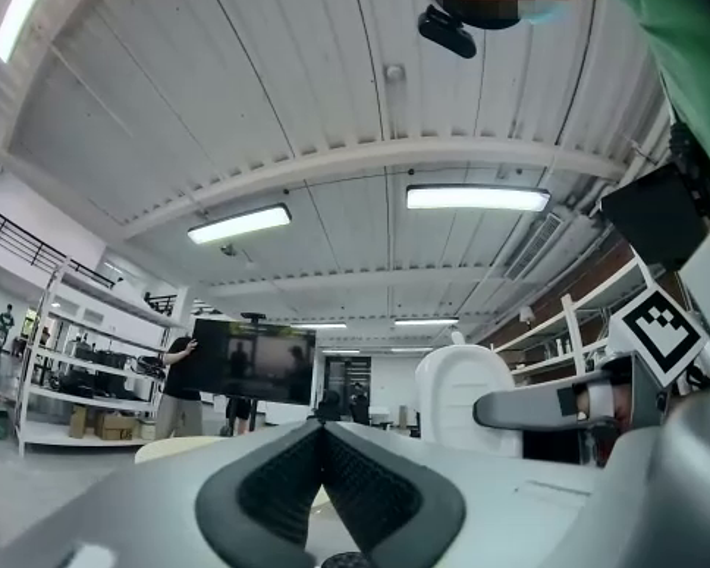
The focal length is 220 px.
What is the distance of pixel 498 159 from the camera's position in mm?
1511

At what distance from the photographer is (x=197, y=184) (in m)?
1.811

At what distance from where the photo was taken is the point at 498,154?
1482 mm

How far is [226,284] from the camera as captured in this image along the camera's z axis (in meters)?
3.636

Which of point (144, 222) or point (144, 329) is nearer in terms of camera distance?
point (144, 222)

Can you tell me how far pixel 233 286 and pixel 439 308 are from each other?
4.074 metres

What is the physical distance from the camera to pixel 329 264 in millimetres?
3259

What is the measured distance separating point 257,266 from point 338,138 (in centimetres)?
181.4

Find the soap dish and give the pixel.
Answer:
[465, 391]

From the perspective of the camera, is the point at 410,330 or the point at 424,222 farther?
the point at 410,330

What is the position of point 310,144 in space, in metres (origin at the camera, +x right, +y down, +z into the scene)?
(-0.323, -1.136, 1.645)

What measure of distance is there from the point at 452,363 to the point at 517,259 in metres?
3.298

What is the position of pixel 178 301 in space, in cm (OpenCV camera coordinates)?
(-297.7, 22.0, 301.8)

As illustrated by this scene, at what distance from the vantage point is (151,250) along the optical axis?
8.193 feet

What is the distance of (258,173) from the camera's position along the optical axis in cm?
171.8

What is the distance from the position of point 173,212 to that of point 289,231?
132.5 centimetres

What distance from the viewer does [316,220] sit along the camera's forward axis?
245.7 centimetres

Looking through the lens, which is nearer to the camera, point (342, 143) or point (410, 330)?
point (342, 143)
